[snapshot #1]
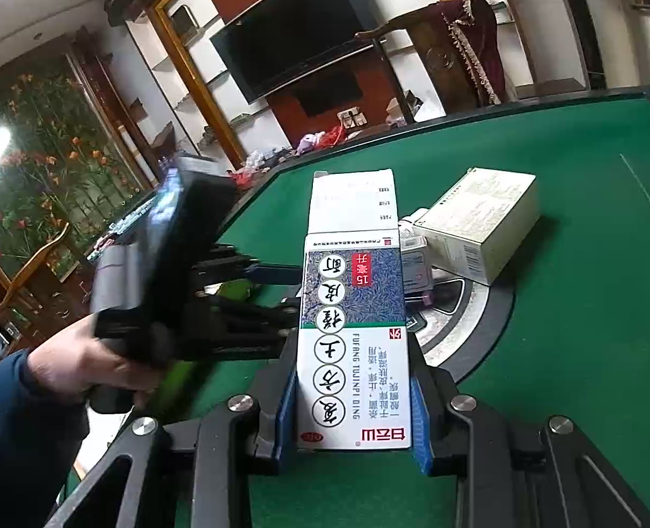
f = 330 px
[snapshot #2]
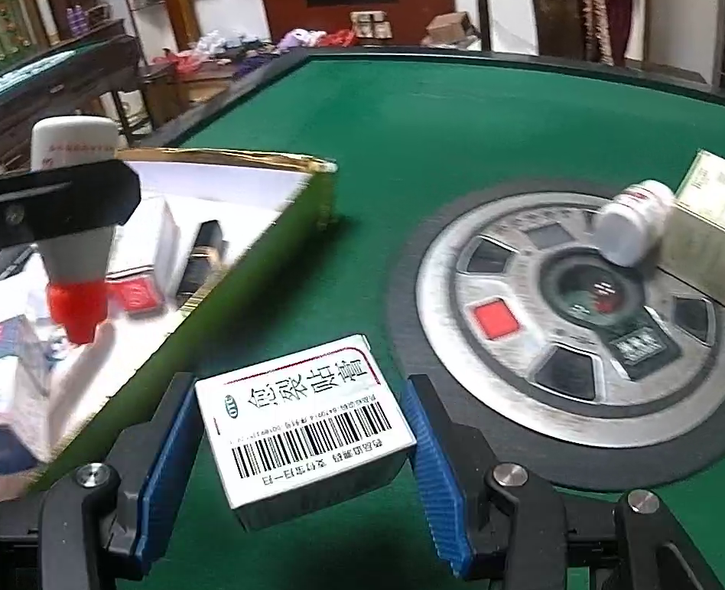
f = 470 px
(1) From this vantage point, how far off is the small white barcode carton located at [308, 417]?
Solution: approx. 0.10 m
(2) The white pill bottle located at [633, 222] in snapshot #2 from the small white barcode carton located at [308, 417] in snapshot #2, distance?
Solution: approx. 0.21 m
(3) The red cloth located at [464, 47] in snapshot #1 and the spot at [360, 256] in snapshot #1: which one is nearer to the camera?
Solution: the spot at [360, 256] in snapshot #1
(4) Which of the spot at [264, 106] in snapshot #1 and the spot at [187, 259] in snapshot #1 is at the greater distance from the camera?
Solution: the spot at [264, 106] in snapshot #1
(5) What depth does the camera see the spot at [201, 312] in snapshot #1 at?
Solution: approx. 0.18 m
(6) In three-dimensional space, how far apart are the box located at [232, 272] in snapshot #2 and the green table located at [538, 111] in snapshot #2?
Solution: approx. 0.35 m
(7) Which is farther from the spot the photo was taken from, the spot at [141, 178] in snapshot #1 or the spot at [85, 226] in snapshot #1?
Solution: the spot at [141, 178] in snapshot #1
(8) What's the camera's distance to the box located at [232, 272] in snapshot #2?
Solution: approx. 0.22 m
